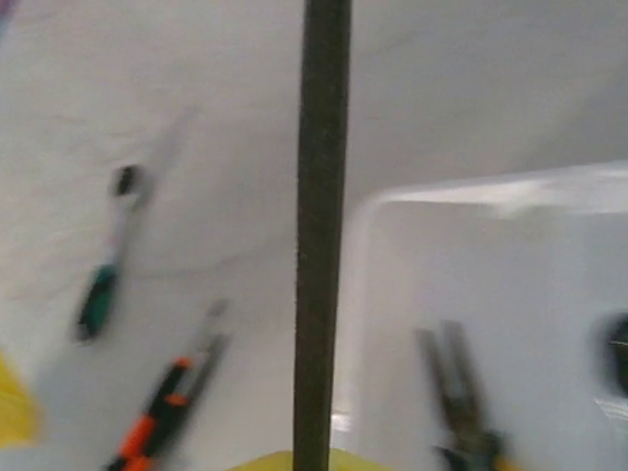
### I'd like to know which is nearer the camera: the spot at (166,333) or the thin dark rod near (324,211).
The thin dark rod near (324,211), I think.

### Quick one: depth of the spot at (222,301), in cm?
Somewhere near 38.9 centimetres.

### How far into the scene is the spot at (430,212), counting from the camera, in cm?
About 34.6 centimetres.

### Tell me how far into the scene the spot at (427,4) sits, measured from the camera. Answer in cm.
Estimated at 40.0 centimetres.

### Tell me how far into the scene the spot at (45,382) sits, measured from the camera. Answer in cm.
43.9 centimetres from the camera.

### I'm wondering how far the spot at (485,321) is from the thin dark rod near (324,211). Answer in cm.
Best guess: 26.9 centimetres.

